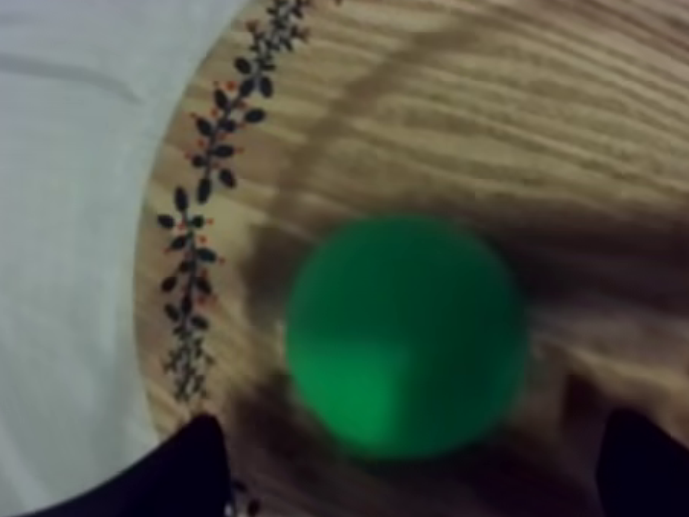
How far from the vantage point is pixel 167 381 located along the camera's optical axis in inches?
9.26

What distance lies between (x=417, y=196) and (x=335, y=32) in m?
0.066

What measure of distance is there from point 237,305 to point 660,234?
6.07 inches

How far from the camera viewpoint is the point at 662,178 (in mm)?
170

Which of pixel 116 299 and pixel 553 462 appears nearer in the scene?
pixel 553 462

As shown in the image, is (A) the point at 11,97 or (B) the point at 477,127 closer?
(B) the point at 477,127

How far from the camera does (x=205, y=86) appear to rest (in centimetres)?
21.6

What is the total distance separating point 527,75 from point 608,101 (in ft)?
0.092

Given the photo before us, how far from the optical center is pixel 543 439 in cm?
19.2

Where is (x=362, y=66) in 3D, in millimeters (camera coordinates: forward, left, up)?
(198, -6, 67)

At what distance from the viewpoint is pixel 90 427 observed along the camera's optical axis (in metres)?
0.279

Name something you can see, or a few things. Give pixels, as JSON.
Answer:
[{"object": "pear", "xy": [405, 357]}]

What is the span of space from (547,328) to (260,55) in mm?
141

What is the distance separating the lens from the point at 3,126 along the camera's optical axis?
274 mm

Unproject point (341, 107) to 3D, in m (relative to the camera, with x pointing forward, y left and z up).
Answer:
(0.203, 0.002, 0.053)

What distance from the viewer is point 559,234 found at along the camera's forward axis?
183mm

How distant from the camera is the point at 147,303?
0.234 meters
